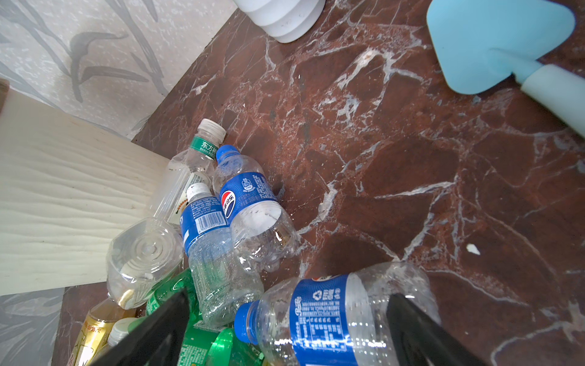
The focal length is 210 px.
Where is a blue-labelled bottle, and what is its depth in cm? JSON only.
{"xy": [265, 237], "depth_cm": 17.8}
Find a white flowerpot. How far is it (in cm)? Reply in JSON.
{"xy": [285, 18], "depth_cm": 26.2}
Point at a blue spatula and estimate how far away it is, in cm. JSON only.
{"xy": [490, 37], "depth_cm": 16.1}
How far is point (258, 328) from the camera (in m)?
0.16
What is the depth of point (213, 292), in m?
0.19
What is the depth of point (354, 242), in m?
0.19
